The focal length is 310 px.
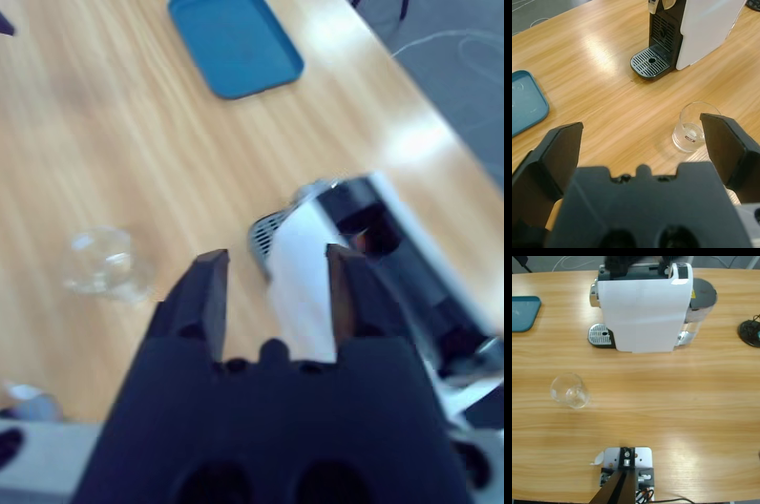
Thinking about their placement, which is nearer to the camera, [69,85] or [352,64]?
[69,85]

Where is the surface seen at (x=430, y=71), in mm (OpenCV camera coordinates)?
(947, -954, 1623)

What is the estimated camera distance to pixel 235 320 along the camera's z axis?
1.302 feet

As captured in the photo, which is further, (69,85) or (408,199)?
(69,85)

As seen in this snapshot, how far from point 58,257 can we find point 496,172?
1.78 m

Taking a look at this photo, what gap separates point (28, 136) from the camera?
0.47 m

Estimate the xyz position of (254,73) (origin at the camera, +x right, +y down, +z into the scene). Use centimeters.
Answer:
(0.5, -29.5, 53.2)

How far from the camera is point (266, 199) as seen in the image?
18.06 inches

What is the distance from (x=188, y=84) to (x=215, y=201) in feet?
0.70

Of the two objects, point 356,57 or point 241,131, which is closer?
point 241,131

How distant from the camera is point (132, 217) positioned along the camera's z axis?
0.44 meters

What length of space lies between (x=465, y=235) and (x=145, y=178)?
1.577ft

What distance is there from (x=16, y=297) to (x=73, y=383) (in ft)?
0.43

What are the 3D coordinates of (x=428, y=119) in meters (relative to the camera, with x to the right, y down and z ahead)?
(0.301, -0.228, 0.525)

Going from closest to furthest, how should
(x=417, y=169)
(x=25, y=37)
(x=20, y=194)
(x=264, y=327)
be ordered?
(x=264, y=327) < (x=20, y=194) < (x=417, y=169) < (x=25, y=37)

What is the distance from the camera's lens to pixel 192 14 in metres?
0.57

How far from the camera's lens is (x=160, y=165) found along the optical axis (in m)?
0.47

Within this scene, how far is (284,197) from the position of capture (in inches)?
18.12

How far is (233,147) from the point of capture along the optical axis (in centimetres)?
48.6

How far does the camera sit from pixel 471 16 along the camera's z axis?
1.81 m

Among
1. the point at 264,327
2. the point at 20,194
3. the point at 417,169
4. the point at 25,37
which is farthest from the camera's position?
the point at 25,37

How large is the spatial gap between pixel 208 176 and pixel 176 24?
11.62 inches

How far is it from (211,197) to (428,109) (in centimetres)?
40.8
